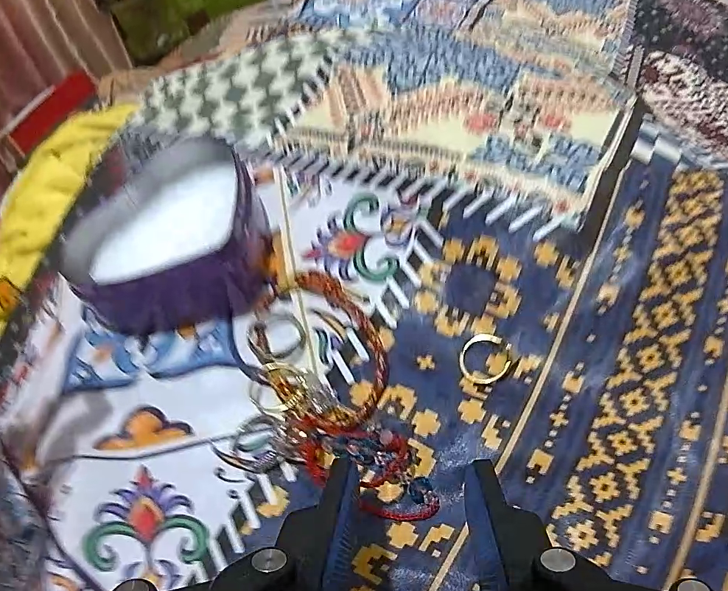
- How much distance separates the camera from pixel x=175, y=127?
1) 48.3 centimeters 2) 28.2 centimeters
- 2
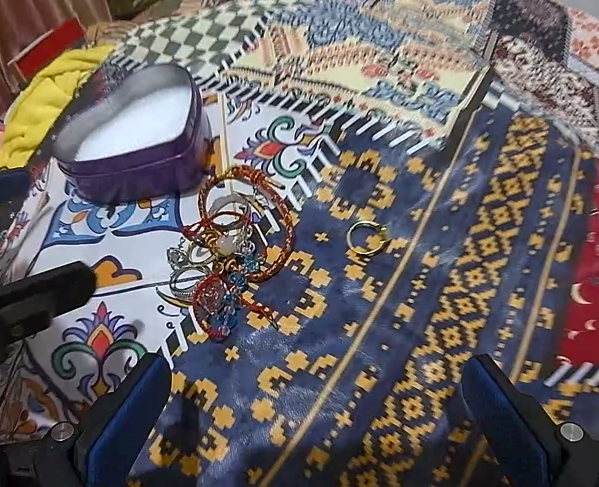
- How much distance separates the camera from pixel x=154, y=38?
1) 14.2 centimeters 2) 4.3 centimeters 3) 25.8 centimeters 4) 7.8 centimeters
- 3
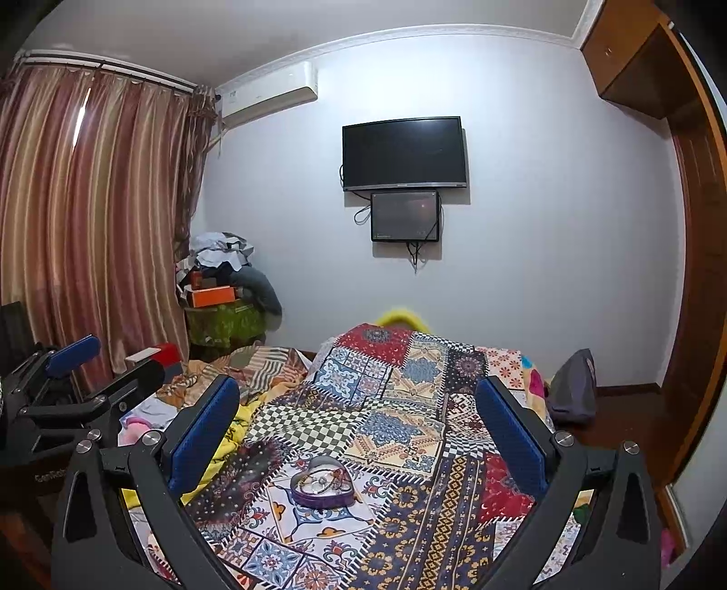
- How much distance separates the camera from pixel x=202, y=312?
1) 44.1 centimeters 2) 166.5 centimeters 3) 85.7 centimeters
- 2
